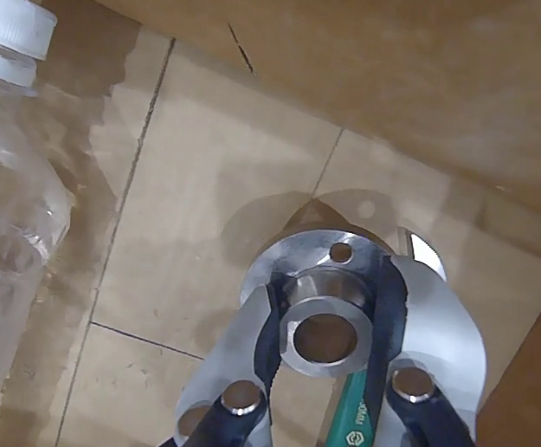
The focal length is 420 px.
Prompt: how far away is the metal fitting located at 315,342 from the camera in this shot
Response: 12.1 cm

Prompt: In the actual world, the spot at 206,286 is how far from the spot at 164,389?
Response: 5.0 cm

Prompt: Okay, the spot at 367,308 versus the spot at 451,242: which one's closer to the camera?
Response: the spot at 367,308

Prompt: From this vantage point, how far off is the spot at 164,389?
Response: 17.6 cm

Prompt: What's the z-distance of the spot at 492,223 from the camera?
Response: 15.6 cm

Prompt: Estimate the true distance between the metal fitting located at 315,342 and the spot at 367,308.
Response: 1.9 cm

